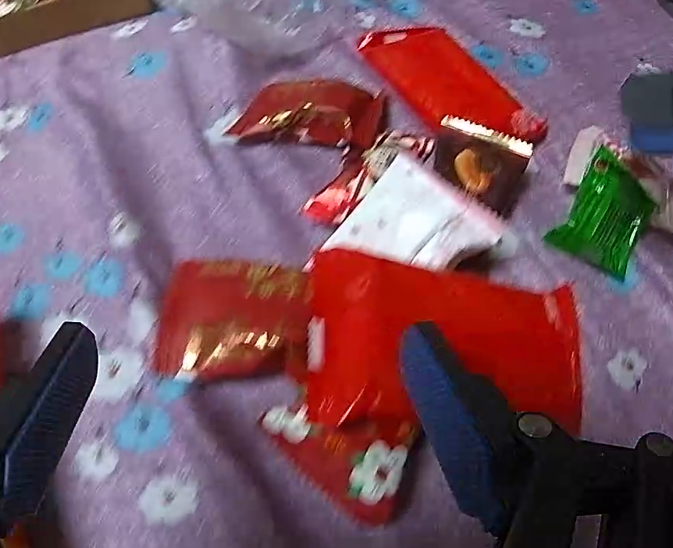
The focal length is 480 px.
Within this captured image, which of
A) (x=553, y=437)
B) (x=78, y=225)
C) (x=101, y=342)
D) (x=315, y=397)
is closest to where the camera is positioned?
(x=553, y=437)

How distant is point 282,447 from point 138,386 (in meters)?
0.067

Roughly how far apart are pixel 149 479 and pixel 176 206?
0.414 ft

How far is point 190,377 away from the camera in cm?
17.0

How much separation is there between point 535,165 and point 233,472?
0.199 m

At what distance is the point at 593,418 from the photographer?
0.552 ft

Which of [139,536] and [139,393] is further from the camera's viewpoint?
[139,393]

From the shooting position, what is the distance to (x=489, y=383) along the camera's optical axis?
95 millimetres

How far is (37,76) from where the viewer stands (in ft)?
0.901

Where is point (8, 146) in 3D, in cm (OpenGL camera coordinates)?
(-20.3, 7.5, -24.2)

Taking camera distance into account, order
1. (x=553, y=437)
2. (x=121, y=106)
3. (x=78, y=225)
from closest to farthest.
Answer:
(x=553, y=437) < (x=78, y=225) < (x=121, y=106)

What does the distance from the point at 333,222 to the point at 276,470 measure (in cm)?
10.3

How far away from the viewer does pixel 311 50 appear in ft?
0.904

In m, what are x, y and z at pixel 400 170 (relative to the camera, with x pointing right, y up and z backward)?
(0.027, 0.041, -0.191)

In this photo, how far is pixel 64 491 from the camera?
15.3 centimetres

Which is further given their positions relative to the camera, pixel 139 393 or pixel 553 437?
pixel 139 393

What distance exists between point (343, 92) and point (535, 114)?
0.113m

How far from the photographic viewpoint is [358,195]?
20.4 cm

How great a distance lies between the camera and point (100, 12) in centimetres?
29.5

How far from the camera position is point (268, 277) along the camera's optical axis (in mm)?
185

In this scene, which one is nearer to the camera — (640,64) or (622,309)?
(622,309)

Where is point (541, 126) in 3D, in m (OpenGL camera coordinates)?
(0.111, 0.072, -0.230)

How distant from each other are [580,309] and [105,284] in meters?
0.210
